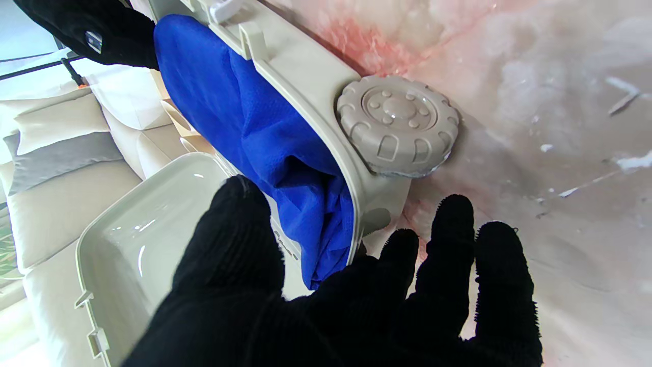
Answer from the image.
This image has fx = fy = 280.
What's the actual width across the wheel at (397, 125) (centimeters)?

Around 5 cm.

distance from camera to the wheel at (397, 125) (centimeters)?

Around 12 cm.

